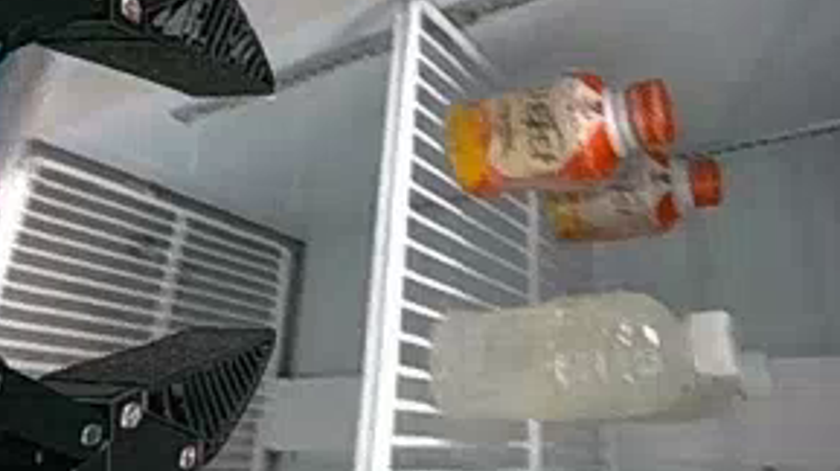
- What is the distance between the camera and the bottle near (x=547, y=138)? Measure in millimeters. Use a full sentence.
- The bottle near (x=547, y=138) appears at a camera distance of 355 mm.
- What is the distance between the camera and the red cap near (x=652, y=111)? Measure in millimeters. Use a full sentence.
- The red cap near (x=652, y=111) appears at a camera distance of 347 mm.
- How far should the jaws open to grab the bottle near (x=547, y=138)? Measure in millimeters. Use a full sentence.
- From the image, the width of the bottle near (x=547, y=138) is estimated at 60 mm.
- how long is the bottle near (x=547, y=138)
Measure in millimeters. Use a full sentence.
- The object referred to as the bottle near (x=547, y=138) is roughly 133 mm long.
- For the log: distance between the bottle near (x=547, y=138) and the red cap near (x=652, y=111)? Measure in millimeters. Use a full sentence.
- Taking depth into account, the bottle near (x=547, y=138) and the red cap near (x=652, y=111) are 59 mm apart.
